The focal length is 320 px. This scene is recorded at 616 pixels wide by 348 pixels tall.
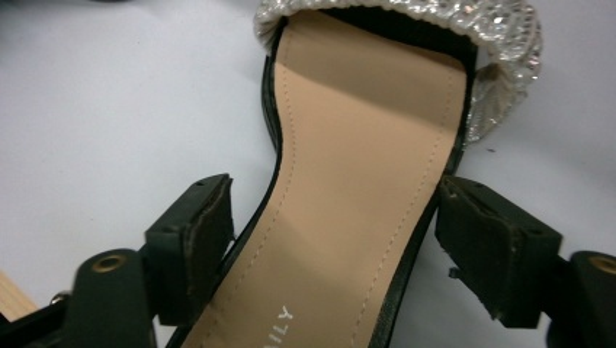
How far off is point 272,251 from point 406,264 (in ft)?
0.135

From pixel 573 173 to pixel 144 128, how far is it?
0.589 ft

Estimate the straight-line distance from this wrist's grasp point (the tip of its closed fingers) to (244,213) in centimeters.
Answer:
3.9

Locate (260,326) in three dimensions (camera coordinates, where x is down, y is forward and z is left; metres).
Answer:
(0.039, 0.080, 0.012)

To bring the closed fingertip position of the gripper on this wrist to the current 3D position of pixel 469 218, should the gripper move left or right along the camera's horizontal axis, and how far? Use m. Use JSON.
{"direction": "right", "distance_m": 0.031}

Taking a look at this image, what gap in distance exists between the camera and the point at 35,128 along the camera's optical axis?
155mm

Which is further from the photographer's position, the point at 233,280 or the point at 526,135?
the point at 526,135

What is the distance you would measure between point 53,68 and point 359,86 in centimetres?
16.1

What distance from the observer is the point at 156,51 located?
0.514 ft

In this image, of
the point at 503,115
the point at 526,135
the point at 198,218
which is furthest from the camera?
the point at 526,135

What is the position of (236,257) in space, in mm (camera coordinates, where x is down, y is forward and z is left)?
(23, 87, 19)

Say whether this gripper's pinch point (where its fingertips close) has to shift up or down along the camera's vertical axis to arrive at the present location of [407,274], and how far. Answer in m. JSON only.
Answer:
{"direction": "down", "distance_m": 0.022}

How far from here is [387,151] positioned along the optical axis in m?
0.106

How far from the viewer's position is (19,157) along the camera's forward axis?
15.2 centimetres

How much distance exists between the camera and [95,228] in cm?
13.7

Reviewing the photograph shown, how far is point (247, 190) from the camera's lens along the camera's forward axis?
0.132m

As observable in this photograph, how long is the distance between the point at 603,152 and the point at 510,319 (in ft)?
0.313

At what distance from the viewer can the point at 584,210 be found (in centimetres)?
11.4

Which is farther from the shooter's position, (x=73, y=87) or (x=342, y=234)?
(x=73, y=87)

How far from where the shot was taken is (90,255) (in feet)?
0.440

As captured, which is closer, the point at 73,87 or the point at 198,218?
the point at 198,218

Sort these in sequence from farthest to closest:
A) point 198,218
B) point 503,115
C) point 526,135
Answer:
point 526,135 → point 503,115 → point 198,218

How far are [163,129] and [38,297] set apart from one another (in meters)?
0.088

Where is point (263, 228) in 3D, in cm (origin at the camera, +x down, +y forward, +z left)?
(1.5, 8.9, 1.2)

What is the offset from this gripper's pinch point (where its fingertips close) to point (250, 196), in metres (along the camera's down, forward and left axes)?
(0.001, 0.019, 0.032)

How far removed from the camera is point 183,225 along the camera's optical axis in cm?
6.5

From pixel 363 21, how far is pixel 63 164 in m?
0.149
